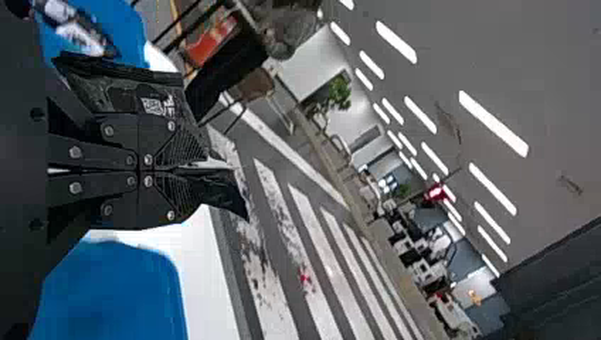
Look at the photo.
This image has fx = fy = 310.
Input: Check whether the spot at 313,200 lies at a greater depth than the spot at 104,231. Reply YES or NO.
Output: YES
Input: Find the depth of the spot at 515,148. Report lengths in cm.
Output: 367 cm
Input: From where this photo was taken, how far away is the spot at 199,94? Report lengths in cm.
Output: 206 cm
